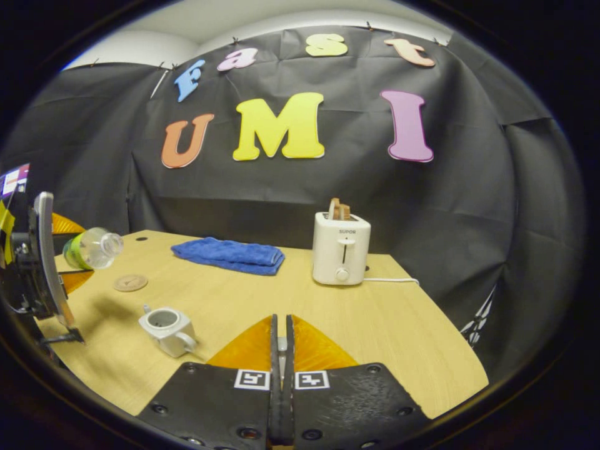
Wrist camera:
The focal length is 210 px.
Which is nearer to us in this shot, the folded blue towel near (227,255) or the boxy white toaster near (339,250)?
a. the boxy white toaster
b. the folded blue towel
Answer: a
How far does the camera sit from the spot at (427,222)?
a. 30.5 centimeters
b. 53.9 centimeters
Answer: b
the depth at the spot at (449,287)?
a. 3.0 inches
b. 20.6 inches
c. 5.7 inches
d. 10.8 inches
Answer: b
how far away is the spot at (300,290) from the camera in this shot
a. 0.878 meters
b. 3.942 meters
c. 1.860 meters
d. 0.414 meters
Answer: d
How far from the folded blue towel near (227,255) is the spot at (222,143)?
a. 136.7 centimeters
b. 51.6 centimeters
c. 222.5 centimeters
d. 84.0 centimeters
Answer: b
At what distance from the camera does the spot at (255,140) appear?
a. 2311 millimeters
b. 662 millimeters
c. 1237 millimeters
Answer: b
